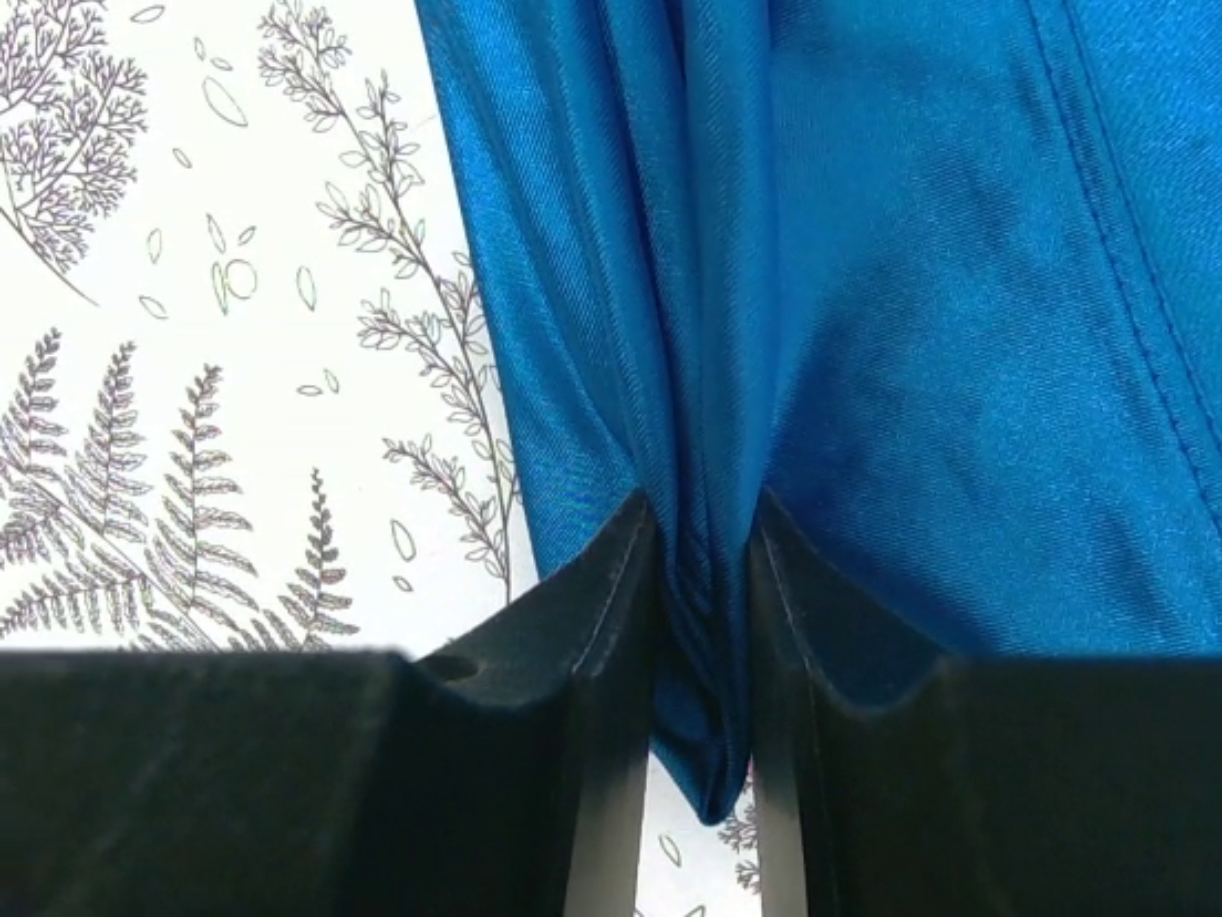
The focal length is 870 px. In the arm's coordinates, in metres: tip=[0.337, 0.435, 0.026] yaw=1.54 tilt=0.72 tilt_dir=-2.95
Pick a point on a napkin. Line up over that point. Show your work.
Napkin: pixel (997, 187)
Spot straight below the gripper: (701, 507)
Offset right in the picture ≈ 0.046 m
Offset up in the picture ≈ 0.053 m
Picture right, in the arm's axes = (cos(yaw), sin(yaw)) = (cos(1.54), sin(1.54)) = (0.031, 1.000)
Picture up, in the arm's axes = (-sin(yaw), cos(yaw)) = (-1.000, 0.031)
Move = offset right × picture right + offset up × picture up = 0.046 × (0.031, 1.000) + 0.053 × (-1.000, 0.031) = (-0.052, 0.048) m
New position = tip + move = (0.337, 0.435) + (-0.052, 0.048) = (0.285, 0.483) m
Distance to move = √((-0.052)² + 0.048²) = 0.071 m
Lined up before moving (within 0.02 m)? 0.071 ≥ 0.02, so no
